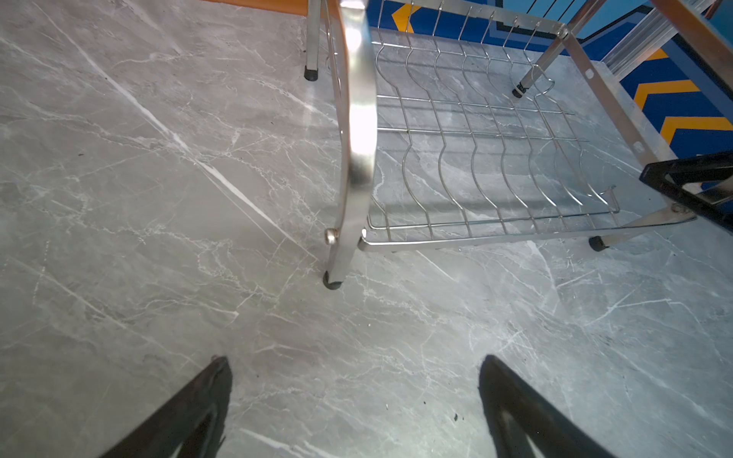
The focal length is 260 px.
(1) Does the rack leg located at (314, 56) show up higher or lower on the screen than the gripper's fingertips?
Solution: higher
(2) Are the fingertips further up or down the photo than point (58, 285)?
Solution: down
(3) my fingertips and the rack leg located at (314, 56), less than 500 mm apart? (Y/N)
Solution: Y
